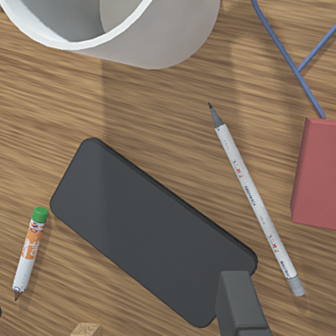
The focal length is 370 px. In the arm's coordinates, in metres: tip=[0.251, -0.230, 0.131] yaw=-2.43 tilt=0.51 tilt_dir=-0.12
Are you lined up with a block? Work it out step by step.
Block: pixel (328, 175)
Spot straight below the gripper: (202, 184)
Offset right in the picture ≈ 0.076 m
Offset up in the picture ≈ 0.019 m
Picture right, in the arm's axes = (cos(yaw), sin(yaw)) = (cos(-2.43), sin(-2.43)) = (-0.757, -0.653)
Picture up, in the arm's axes = (-sin(yaw), cos(yaw)) = (0.653, -0.757)
Move = offset right × picture right + offset up × picture up = 0.076 × (-0.757, -0.653) + 0.019 × (0.653, -0.757) = (-0.045, -0.064) m
New position = tip + move = (0.251, -0.230) + (-0.045, -0.064) = (0.206, -0.294) m
Length of the move = √((-0.045)² + (-0.064)²) = 0.078 m
Lined up (within 0.02 m)? 0.078 ≥ 0.02, so no
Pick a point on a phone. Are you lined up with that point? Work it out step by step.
Phone: pixel (148, 231)
Spot straight below the gripper: (202, 184)
Offset right in the picture ≈ -0.039 m
Offset up in the picture ≈ -0.036 m
Picture right, in the arm's axes = (cos(yaw), sin(yaw)) = (cos(-2.43), sin(-2.43)) = (-0.757, -0.653)
Picture up, in the arm's axes = (-sin(yaw), cos(yaw)) = (0.653, -0.757)
Move = offset right × picture right + offset up × picture up = -0.039 × (-0.757, -0.653) + (-0.036) × (0.653, -0.757) = (0.006, 0.053) m
New position = tip + move = (0.251, -0.230) + (0.006, 0.053) = (0.257, -0.177) m
Length of the move = √(0.006² + 0.053²) = 0.053 m
Lined up (within 0.02 m)? 0.053 ≥ 0.02, so no
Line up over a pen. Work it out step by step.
Pen: pixel (257, 204)
Spot straight below the gripper: (202, 184)
Offset right in the picture ≈ 0.038 m
Offset up in the picture ≈ -0.009 m
Picture right, in the arm's axes = (cos(yaw), sin(yaw)) = (cos(-2.43), sin(-2.43)) = (-0.757, -0.653)
Picture up, in the arm's axes = (-sin(yaw), cos(yaw)) = (0.653, -0.757)
Move = offset right × picture right + offset up × picture up = 0.038 × (-0.757, -0.653) + (-0.009) × (0.653, -0.757) = (-0.035, -0.018) m
New position = tip + move = (0.251, -0.230) + (-0.035, -0.018) = (0.216, -0.248) m
Length of the move = √((-0.035)² + (-0.018)²) = 0.039 m
Lined up already (within 0.02 m)? 0.039 ≥ 0.02, so no
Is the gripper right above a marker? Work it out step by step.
Marker: pixel (30, 250)
Spot straight below the gripper: (202, 184)
Offset right in the picture ≈ -0.145 m
Offset up in the picture ≈ -0.064 m
Picture right, in the arm's axes = (cos(yaw), sin(yaw)) = (cos(-2.43), sin(-2.43)) = (-0.757, -0.653)
Picture up, in the arm's axes = (-sin(yaw), cos(yaw)) = (0.653, -0.757)
Move = offset right × picture right + offset up × picture up = -0.145 × (-0.757, -0.653) + (-0.064) × (0.653, -0.757) = (0.068, 0.143) m
New position = tip + move = (0.251, -0.230) + (0.068, 0.143) = (0.319, -0.087) m
Length of the move = √(0.068² + 0.143²) = 0.158 m
Lined up (within 0.02 m)? 0.158 ≥ 0.02, so no
